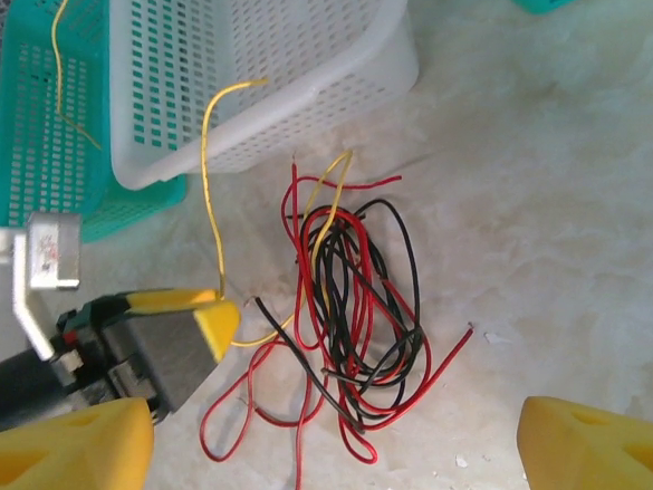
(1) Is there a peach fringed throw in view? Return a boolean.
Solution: False
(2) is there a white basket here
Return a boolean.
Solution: True
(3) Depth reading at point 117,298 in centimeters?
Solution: About 28.0 centimetres.
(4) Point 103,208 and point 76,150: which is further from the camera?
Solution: Point 76,150.
